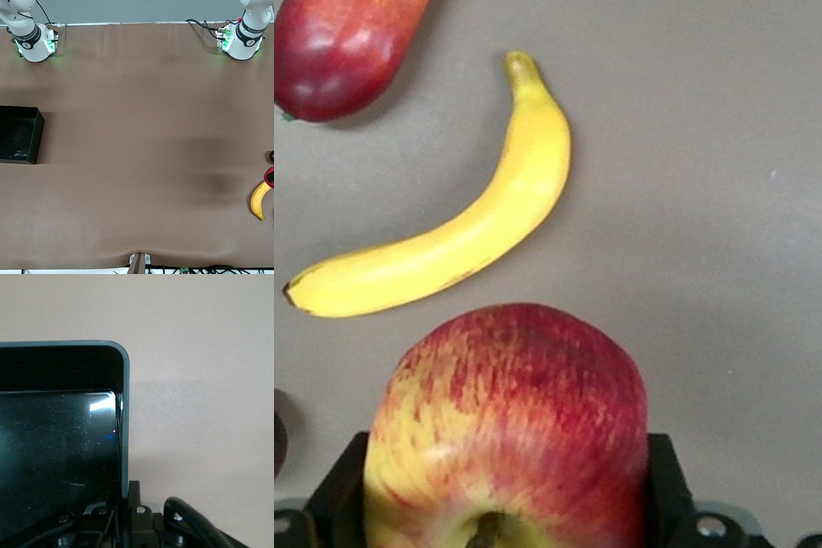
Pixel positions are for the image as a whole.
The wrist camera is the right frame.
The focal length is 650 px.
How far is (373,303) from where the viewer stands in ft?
1.158

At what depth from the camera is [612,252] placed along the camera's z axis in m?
0.388

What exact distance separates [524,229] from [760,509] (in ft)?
0.781

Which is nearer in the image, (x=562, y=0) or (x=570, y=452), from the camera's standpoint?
(x=570, y=452)

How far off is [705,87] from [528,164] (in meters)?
0.119

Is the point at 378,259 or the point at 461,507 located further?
the point at 378,259

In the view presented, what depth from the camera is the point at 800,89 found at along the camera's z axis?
1.238ft

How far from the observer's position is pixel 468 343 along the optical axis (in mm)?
145

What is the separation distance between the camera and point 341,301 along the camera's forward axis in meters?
0.351

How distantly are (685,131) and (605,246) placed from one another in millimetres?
83

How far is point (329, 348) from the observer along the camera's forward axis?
0.390 meters

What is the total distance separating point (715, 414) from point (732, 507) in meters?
0.062

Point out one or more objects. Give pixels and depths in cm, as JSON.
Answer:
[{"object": "apple", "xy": [507, 468], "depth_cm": 12.7}]

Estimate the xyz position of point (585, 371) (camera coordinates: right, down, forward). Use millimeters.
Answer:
(8, 21, 141)

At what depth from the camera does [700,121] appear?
0.378 metres

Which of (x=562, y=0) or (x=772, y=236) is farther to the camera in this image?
(x=772, y=236)

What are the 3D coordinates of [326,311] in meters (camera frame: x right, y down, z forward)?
(-0.121, 0.020, 0.355)

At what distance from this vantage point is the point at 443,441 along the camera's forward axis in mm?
128
